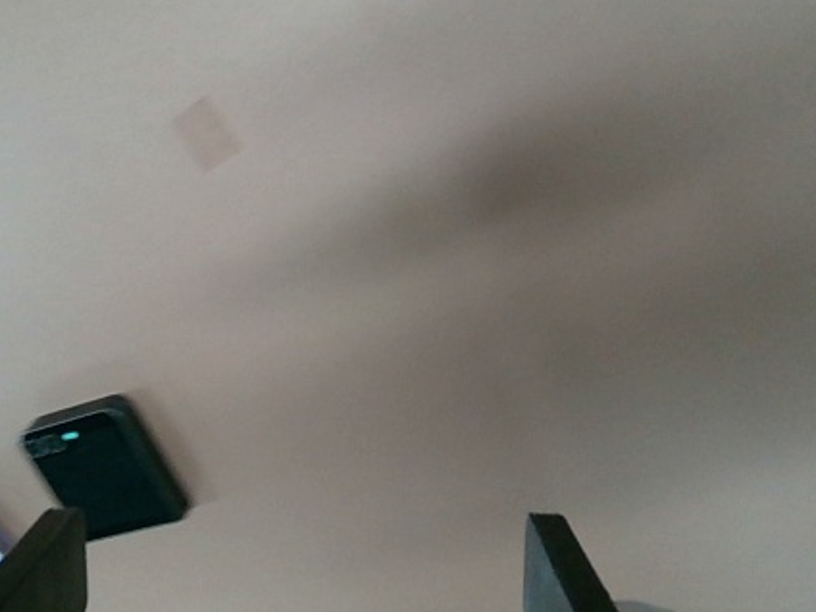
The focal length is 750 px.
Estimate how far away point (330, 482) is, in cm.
42.1
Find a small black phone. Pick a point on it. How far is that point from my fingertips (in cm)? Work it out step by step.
Where the fingertips would meet: pixel (307, 529), depth ≈ 16.4 cm
Small black phone: pixel (93, 451), depth ≈ 42.1 cm
Forward = object depth - fingertip depth = 42.1 - 16.4 = 25.7 cm
Right of the fingertips ≈ -13.7 cm
Down from the fingertips ≈ 5.3 cm
Total distance = √(forward² + right² + down²) = √(25.7² + (-13.7)² + 5.3²) = 29.6 cm
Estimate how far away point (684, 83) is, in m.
0.31
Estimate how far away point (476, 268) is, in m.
0.36
